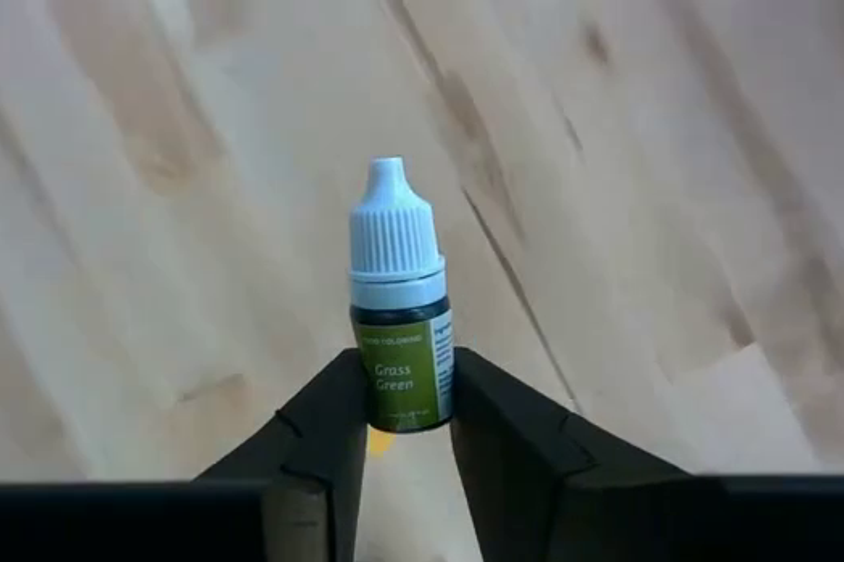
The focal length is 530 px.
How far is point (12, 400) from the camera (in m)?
0.253
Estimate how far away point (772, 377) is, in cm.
23.9
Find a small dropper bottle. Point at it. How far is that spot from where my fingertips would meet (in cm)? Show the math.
Where the fingertips would meet: at (418, 376), depth ≈ 10.9 cm
Small dropper bottle: at (400, 313), depth ≈ 9.0 cm
Forward = object depth − fingertip depth = 9.0 − 10.9 = -1.9 cm
Right of the fingertips ≈ -0.5 cm
Down from the fingertips ≈ -1.4 cm
Total distance = √(forward² + right² + down²) = √((-1.9)² + (-0.5)² + (-1.4)²) = 2.4 cm
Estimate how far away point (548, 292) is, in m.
0.242
